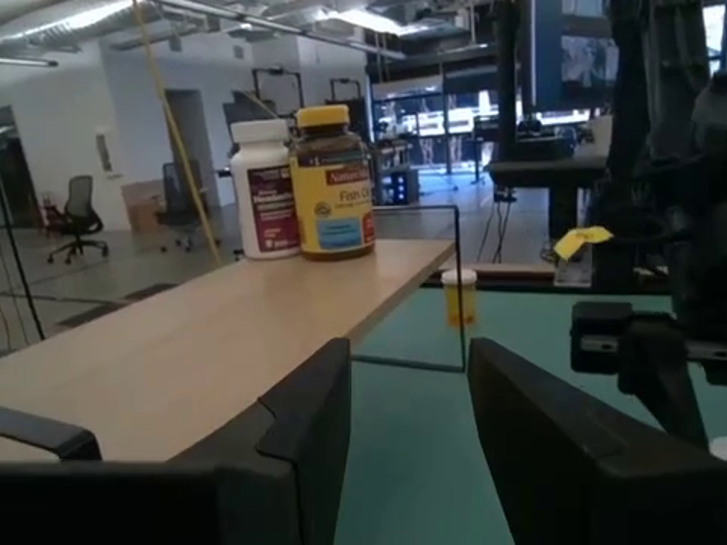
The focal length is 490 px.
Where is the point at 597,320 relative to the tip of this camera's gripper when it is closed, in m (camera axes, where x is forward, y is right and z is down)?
(0.190, 0.133, 0.009)

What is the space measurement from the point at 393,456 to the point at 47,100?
228.79 inches

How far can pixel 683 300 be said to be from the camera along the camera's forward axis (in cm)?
28.6

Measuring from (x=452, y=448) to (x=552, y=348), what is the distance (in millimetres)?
220

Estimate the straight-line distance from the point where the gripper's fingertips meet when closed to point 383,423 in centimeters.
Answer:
36.0

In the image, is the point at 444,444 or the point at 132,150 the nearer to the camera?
the point at 444,444

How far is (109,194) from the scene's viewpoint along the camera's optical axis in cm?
513.8

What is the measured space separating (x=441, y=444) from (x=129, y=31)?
5.740 meters

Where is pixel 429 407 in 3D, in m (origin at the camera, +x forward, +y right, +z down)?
(0.465, 0.063, 0.129)

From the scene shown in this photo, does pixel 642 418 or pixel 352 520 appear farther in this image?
pixel 642 418

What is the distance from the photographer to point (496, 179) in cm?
138.8

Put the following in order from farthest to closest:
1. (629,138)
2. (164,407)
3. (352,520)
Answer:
(629,138)
(352,520)
(164,407)

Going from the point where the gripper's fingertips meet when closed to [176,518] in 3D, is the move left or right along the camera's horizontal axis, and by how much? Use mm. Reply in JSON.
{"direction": "left", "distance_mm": 24}

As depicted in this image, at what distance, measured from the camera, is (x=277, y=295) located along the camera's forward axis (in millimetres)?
372

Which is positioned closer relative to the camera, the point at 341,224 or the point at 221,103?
the point at 341,224

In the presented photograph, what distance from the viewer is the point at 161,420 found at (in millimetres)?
211

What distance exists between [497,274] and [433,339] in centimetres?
26.1

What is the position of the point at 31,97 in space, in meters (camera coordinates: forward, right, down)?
(4.864, -3.308, -1.740)

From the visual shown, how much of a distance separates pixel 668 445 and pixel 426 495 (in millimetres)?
321

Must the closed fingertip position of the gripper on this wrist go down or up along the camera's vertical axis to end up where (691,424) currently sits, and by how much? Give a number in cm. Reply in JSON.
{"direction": "down", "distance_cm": 5.6}

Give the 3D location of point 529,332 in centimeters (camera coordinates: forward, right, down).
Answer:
(60.8, 20.6, 7.5)

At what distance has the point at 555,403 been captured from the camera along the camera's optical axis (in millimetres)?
72

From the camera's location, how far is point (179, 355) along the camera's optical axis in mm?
279

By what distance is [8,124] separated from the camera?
4.881 metres

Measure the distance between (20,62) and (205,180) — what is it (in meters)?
2.087

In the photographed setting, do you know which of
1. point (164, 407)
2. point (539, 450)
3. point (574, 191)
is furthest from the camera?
point (574, 191)

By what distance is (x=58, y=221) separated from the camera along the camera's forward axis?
198.02 inches
